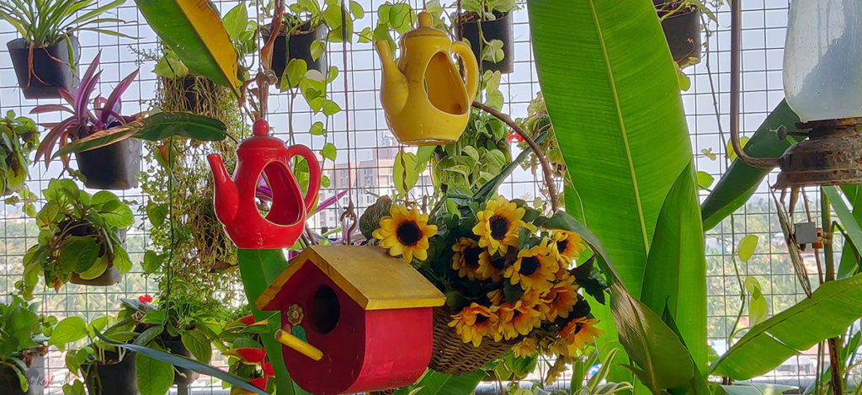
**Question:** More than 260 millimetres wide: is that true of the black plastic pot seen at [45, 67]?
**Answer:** no

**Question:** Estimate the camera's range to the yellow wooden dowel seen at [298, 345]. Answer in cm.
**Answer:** I'd estimate 133.2 centimetres.

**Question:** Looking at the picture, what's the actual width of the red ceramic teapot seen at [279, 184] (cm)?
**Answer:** roughly 17.4 centimetres

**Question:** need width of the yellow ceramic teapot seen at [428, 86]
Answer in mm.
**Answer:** 134 millimetres or so.

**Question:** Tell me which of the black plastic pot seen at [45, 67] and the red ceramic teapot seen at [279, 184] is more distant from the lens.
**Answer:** The farther one is the black plastic pot.

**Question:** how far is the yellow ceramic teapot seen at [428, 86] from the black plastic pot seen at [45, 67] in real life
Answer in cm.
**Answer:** Roughly 118.3 centimetres.

